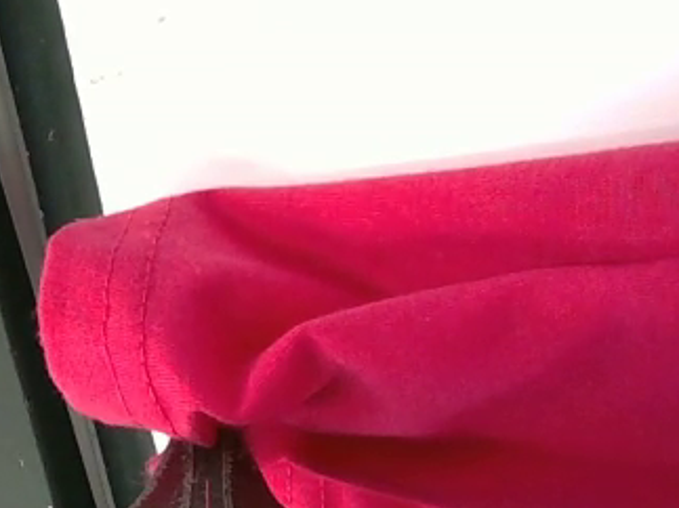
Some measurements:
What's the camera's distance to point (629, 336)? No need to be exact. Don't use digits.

five inches

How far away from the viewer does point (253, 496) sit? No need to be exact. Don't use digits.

four inches

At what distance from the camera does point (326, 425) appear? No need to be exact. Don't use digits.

five inches

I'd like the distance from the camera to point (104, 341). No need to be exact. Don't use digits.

six inches

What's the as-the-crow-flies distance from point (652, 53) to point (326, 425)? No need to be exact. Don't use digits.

three inches

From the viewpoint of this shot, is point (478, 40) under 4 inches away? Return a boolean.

false

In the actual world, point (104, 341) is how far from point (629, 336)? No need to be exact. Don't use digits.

three inches

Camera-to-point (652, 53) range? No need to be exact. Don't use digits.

five inches

